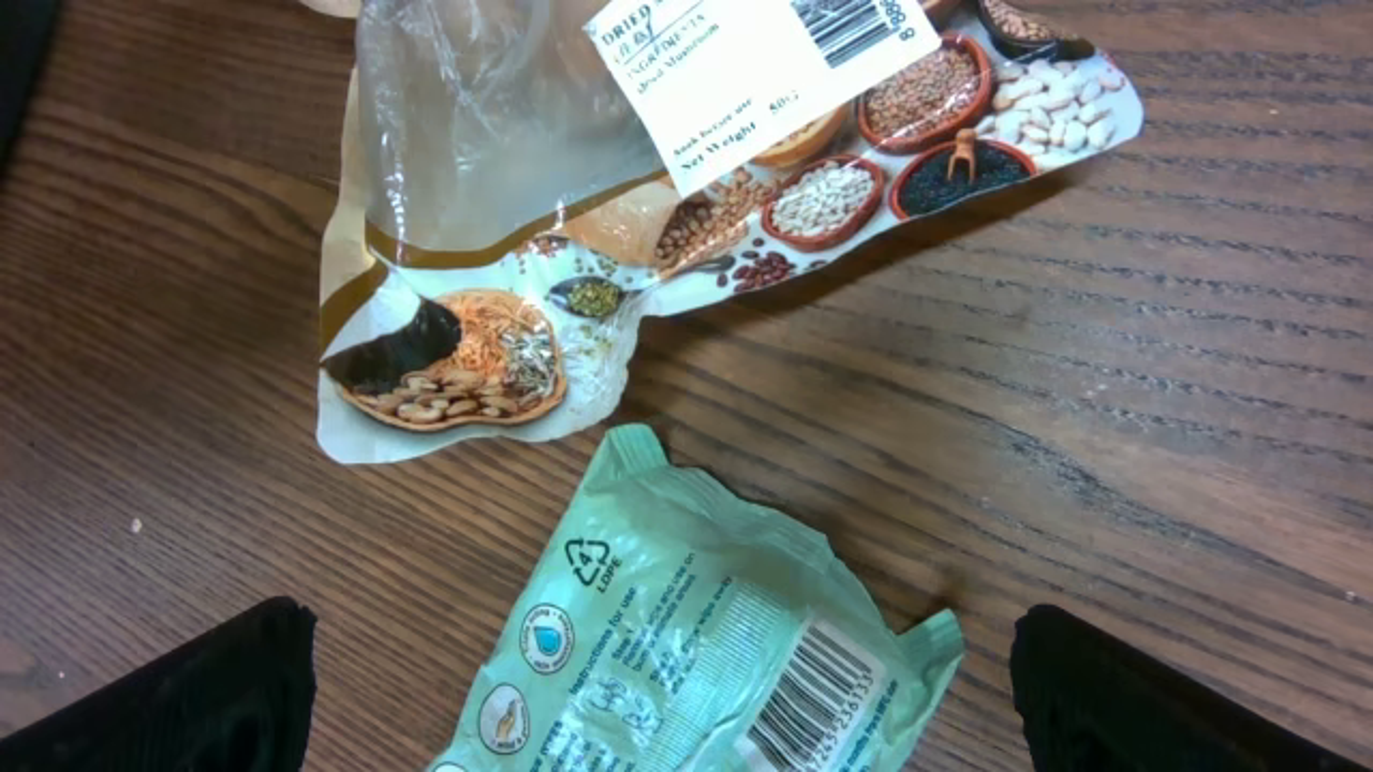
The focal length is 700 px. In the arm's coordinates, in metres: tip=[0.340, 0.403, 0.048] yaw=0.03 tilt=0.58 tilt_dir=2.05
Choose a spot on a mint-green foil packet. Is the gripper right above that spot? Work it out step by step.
Mint-green foil packet: pixel (702, 655)
Where the gripper would land: (728, 591)
Offset right in the picture ~ -0.004 m
Offset up in the picture ~ -0.012 m
Picture right, in the arm's axes = (cos(yaw), sin(yaw)) = (cos(0.03), sin(0.03)) = (1.000, 0.030)
Picture up, in the arm's axes = (-sin(yaw), cos(yaw)) = (-0.030, 1.000)
Move = offset right * picture right + offset up * picture up = -0.004 * (1.000, 0.030) + (-0.012) * (-0.030, 1.000) = (-0.004, -0.012) m
Target = tip + move = (0.340, 0.403) + (-0.004, -0.012) = (0.336, 0.391) m
Distance to move = sqrt((-0.004)**2 + (-0.012)**2) = 0.013 m
Lined up (within 0.02 m)? 0.013 < 0.02, so yes
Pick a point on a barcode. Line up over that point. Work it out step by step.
Barcode: pixel (799, 732)
Where the gripper would land: (728, 591)
Offset right in the picture ~ 0.013 m
Offset up in the picture ~ -0.023 m
Picture right, in the arm's axes = (cos(yaw), sin(yaw)) = (cos(0.03), sin(0.03)) = (1.000, 0.030)
Picture up, in the arm's axes = (-sin(yaw), cos(yaw)) = (-0.030, 1.000)
Move = offset right * picture right + offset up * picture up = 0.013 * (1.000, 0.030) + (-0.023) * (-0.030, 1.000) = (0.014, -0.023) m
Target = tip + move = (0.340, 0.403) + (0.014, -0.023) = (0.354, 0.380) m
Distance to move = sqrt(0.014**2 + (-0.023)**2) = 0.027 m
Lined up to begin with (within 0.02 m)? 0.027 >= 0.02, so no
